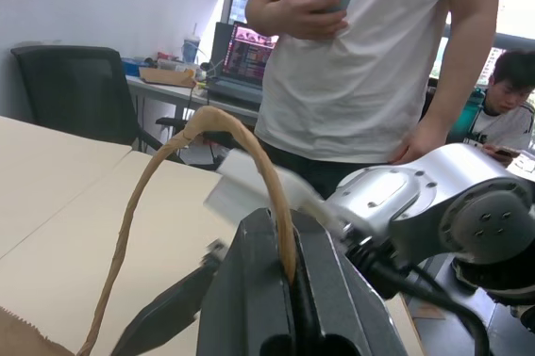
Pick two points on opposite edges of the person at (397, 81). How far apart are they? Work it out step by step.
Real span ≈ 45.8 cm
Endpoints: (263, 81), (476, 81)
Span in pixels = 476 - 263 = 213 px
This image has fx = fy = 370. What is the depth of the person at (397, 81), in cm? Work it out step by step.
Distance = focal length * real span / span in pixels = 370 * 45.8 / 213 = 79.6 cm
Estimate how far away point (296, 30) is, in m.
0.751
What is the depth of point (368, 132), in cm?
85.2
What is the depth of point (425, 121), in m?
0.785
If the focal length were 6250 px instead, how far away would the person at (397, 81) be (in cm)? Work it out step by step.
Distance = focal length * real span / span in pixels = 6250 * 45.8 / 213 = 1343.9 cm
